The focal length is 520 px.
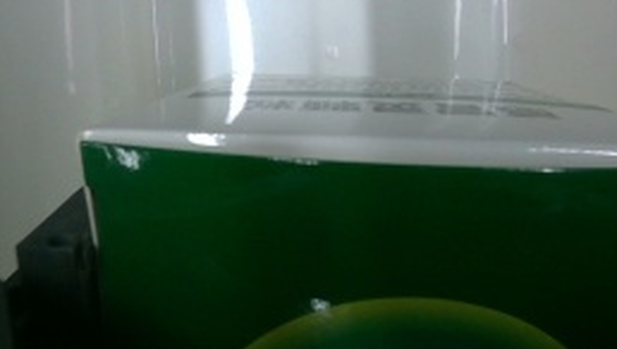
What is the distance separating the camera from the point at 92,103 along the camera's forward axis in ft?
0.762

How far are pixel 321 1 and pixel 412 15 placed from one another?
4.0 cm

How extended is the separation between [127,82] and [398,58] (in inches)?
4.70

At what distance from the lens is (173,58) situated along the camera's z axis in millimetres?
228

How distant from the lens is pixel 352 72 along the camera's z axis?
0.744ft

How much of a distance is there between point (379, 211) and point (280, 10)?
0.187 metres

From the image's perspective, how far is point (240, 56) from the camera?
227mm

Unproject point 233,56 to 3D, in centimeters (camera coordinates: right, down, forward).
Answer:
(-3.3, -5.2, 22.7)

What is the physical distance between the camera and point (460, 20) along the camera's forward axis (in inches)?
8.64

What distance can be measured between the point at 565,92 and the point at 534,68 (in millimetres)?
18

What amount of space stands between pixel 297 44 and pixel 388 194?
0.184 metres

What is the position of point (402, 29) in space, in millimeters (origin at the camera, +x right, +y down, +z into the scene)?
(41, -63, 222)

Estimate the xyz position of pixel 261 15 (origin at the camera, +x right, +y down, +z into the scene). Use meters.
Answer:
(-0.020, -0.069, 0.223)

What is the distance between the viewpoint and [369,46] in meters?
0.224

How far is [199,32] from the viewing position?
22.6 centimetres

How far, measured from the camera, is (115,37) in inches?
8.91

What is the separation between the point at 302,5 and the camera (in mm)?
222
